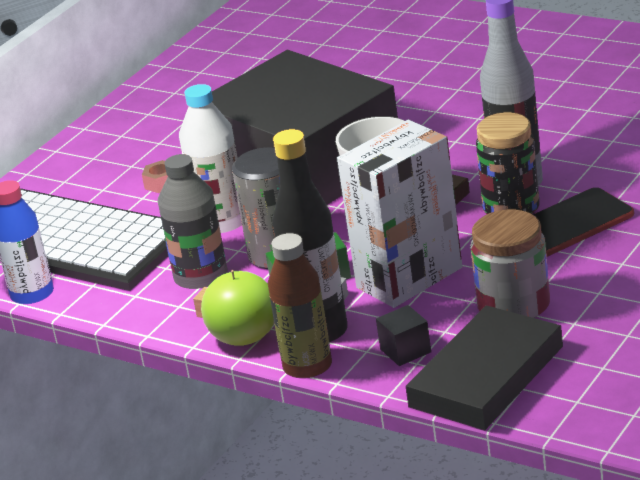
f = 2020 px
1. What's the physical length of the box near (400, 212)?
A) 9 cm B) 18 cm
B
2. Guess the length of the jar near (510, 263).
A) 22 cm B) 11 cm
B
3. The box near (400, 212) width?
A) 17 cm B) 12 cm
B
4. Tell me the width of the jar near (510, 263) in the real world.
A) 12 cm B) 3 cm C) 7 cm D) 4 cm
C
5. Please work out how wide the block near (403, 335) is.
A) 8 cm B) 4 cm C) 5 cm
C
